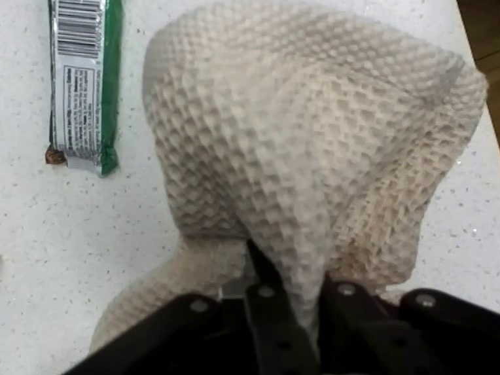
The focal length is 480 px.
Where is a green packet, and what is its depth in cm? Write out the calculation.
Position in the image: (85, 10)
Opposite edges: (53, 81), (118, 82)
Size in the image = √((118 - 53)² + (82 - 81)²) = 65 px
Physical size ≈ 4.1 cm
Depth = focal length × physical size / size in the image = 480 × 4.1 / 65 = 30.3 cm
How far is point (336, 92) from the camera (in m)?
0.149
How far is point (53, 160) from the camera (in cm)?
33.8
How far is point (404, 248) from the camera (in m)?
0.158
